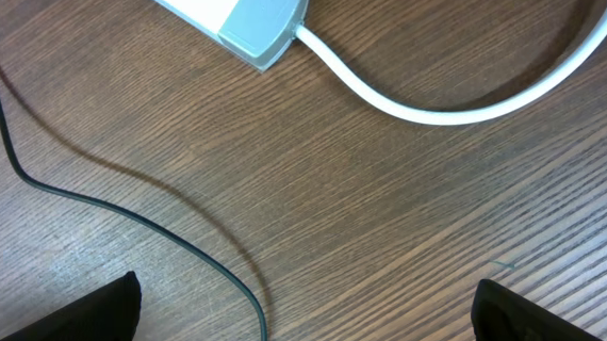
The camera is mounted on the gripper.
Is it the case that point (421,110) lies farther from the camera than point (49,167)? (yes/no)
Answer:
no
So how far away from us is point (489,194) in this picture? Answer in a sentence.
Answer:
Seen from the camera, point (489,194) lies at a depth of 20.9 centimetres.
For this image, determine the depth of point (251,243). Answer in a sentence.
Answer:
Looking through the camera, point (251,243) is about 22.2 centimetres away.
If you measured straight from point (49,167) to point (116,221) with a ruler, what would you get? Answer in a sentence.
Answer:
The distance separating point (49,167) and point (116,221) is roughly 6.1 centimetres.
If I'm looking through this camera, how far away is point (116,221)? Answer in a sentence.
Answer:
The scene depth at point (116,221) is 23.0 centimetres.
